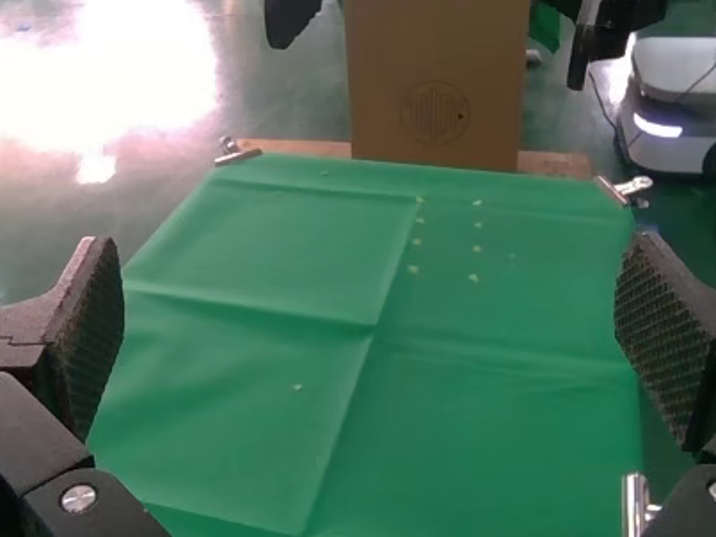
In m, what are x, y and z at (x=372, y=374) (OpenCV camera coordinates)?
(0.013, 0.106, 0.791)

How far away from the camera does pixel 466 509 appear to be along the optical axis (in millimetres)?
672

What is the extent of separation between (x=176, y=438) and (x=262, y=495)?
0.10 meters

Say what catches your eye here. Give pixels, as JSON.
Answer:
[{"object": "brown cardboard box", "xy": [439, 93]}]

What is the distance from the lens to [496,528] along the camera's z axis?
661mm

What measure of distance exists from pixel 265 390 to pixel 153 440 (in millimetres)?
118

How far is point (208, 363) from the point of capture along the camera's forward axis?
30.72 inches

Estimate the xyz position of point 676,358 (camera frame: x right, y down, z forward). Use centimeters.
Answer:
(5.4, 1.5, 13.5)

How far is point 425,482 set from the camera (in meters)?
0.69

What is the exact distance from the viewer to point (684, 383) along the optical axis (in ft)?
0.43

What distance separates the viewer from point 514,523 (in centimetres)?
66.7

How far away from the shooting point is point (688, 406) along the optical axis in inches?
5.14

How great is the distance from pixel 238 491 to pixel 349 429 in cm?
12.0

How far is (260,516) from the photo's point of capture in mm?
648
